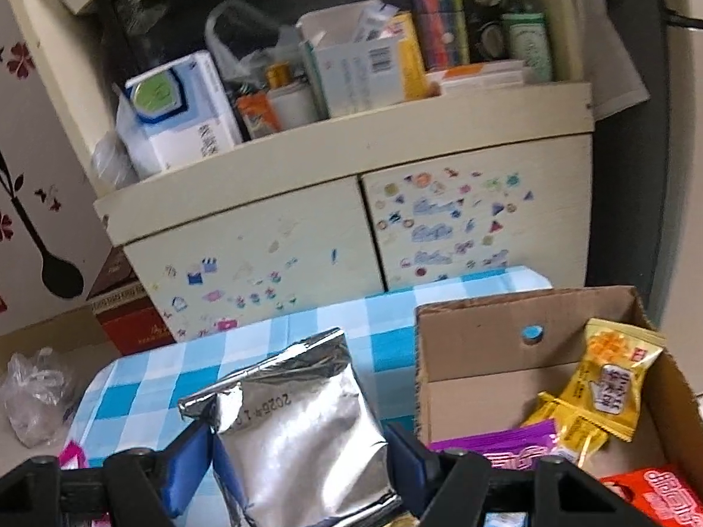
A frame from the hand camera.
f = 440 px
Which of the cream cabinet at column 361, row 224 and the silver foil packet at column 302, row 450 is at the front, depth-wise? silver foil packet
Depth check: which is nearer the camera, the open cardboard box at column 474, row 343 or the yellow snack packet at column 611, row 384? yellow snack packet
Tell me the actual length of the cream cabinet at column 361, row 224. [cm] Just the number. 25.6
